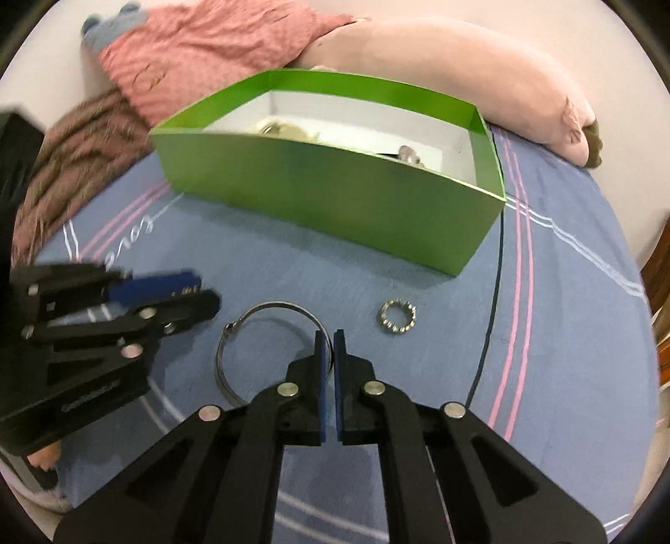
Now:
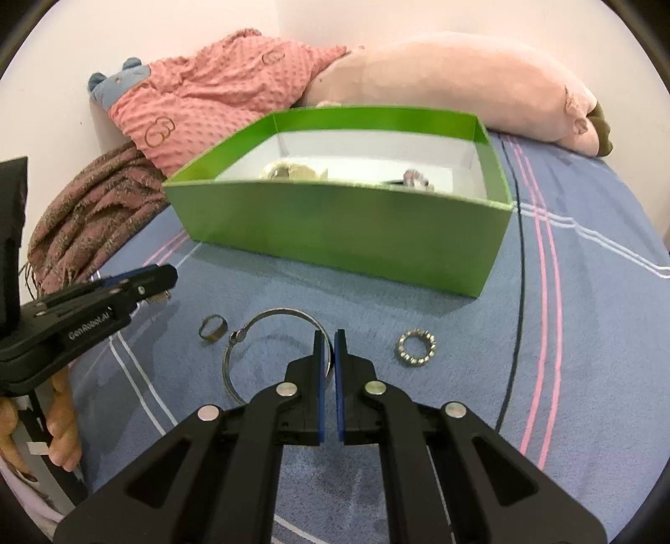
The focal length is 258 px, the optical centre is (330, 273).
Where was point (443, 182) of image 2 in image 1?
[433, 162]
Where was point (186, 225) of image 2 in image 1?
[169, 174]
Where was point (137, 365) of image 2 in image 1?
hidden
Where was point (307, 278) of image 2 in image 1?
[292, 239]
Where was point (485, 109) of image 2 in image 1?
[484, 101]
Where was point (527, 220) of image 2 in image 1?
[509, 212]
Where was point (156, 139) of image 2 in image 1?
[144, 86]
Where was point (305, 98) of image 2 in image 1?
[300, 60]
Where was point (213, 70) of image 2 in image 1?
[212, 21]
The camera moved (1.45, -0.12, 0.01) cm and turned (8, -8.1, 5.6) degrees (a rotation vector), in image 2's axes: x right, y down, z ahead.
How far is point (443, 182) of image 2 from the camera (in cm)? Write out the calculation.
Match in image 1: (433, 162)
Lens distortion: too large to triangulate
Depth by eye ≈ 25.1 cm
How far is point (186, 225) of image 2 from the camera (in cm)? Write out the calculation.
Match in image 1: (169, 174)
Lens distortion: too large to triangulate
Depth by eye ≈ 23.0 cm
